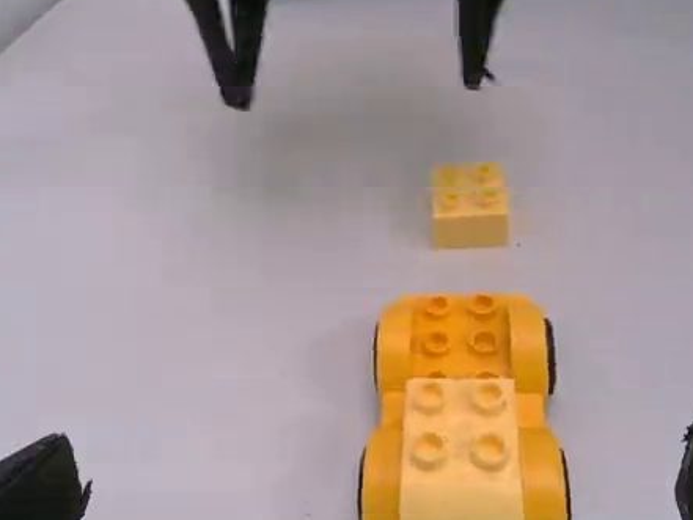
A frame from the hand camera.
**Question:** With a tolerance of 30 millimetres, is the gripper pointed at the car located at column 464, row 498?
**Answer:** no

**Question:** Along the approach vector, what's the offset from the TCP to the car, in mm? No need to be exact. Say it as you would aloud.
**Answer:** forty-four millimetres

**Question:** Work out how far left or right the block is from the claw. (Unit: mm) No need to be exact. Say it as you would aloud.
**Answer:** forty millimetres to the right

